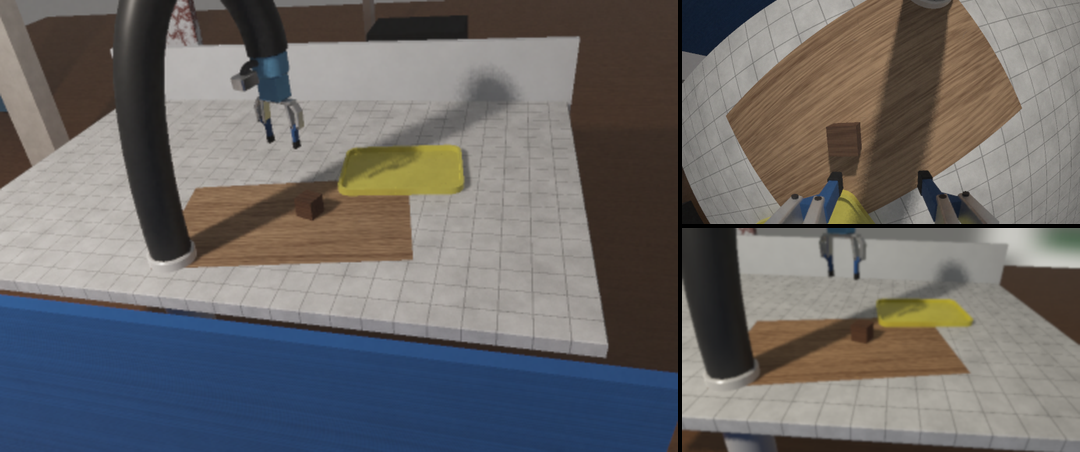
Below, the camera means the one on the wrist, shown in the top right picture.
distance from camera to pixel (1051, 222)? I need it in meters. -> 0.293
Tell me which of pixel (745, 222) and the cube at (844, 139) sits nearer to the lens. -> cube at (844, 139)
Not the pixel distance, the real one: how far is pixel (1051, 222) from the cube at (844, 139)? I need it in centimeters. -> 58.7
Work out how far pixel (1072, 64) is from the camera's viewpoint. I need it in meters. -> 0.265
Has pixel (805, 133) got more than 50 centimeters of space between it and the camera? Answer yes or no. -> no
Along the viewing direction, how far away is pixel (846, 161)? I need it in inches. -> 11.3
